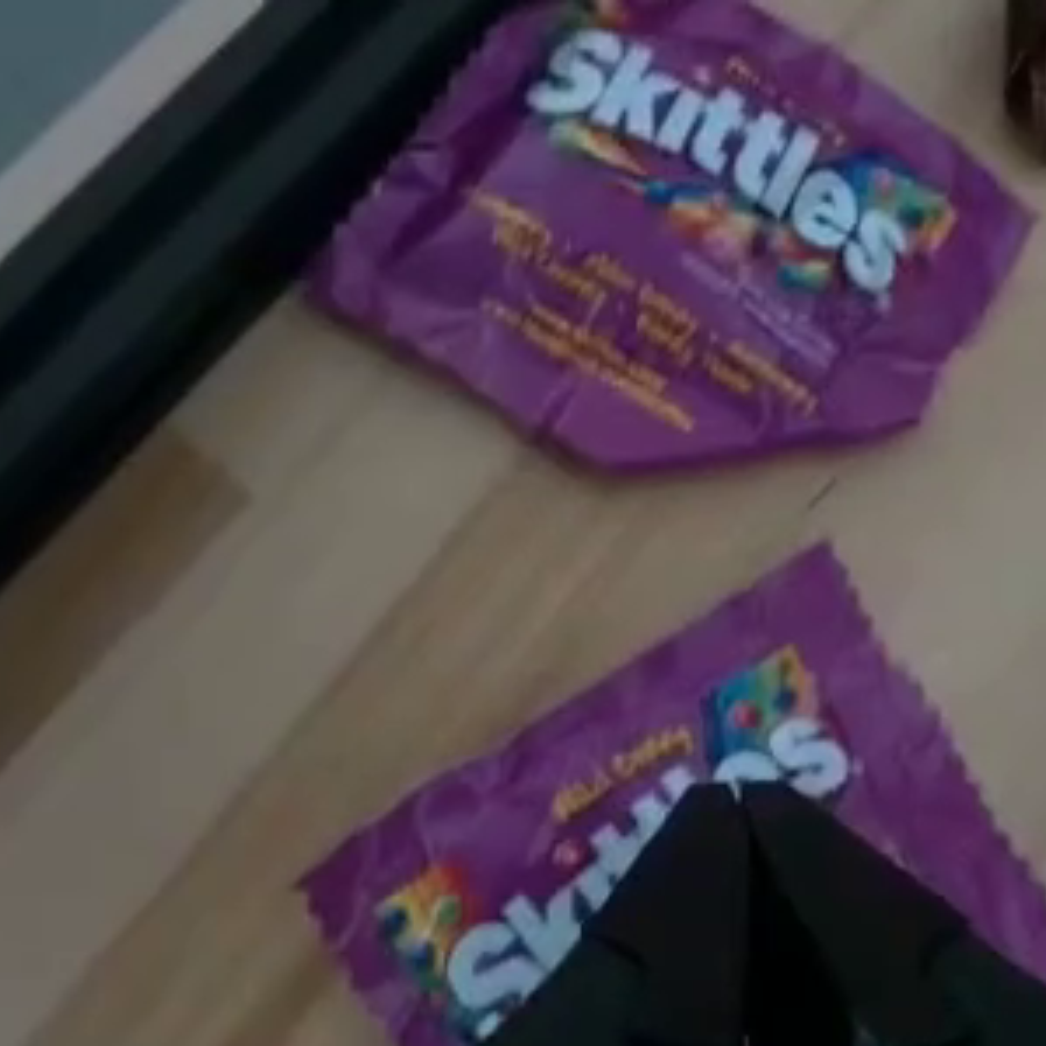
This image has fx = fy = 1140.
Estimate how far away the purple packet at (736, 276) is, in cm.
15.9
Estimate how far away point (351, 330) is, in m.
0.158
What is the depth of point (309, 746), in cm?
14.9
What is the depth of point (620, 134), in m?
0.153
